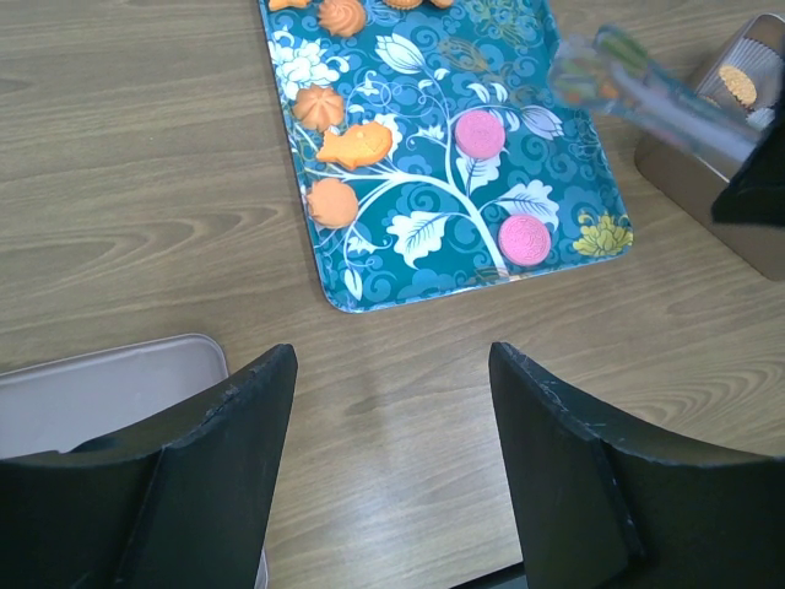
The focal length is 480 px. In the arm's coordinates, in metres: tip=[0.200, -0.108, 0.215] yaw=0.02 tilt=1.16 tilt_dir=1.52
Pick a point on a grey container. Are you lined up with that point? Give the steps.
Grey container: pixel (104, 393)
Going straight down, the gripper lands at: (350, 398)
Offset right in the picture ≈ -0.164 m
Offset up in the picture ≈ 0.001 m
Picture right, in the arm's axes = (cos(yaw), sin(yaw)) = (cos(0.02), sin(0.02)) = (1.000, 0.020)
Picture up, in the arm's axes = (-sin(yaw), cos(yaw)) = (-0.020, 1.000)
Move = offset right × picture right + offset up × picture up = -0.164 × (1.000, 0.020) + 0.001 × (-0.020, 1.000) = (-0.164, -0.002) m
Goal = tip + move = (0.200, -0.108) + (-0.164, -0.002) = (0.036, -0.110) m
Distance to move = √((-0.164)² + (-0.002)²) = 0.164 m
Lined up (within 0.02 m)? 0.164 ≥ 0.02, so no
